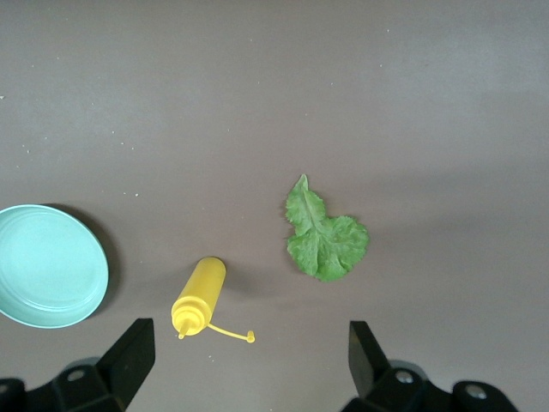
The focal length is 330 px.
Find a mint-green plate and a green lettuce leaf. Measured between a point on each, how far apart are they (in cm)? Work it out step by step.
Mint-green plate: at (54, 269), depth ≈ 51.5 cm
Green lettuce leaf: at (327, 245), depth ≈ 50.9 cm
Difference in the image plane ≈ 42.7 cm
Depth difference = 51.5 - 50.9 = 0.6 cm
Distance = √(difference in the image plane² + depth difference²) = √(42.7² + 0.6²) = 42.7 cm
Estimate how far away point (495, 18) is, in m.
0.458
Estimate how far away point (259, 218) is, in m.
0.510
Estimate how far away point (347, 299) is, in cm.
54.4
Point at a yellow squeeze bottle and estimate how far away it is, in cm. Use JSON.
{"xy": [193, 308], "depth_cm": 38.1}
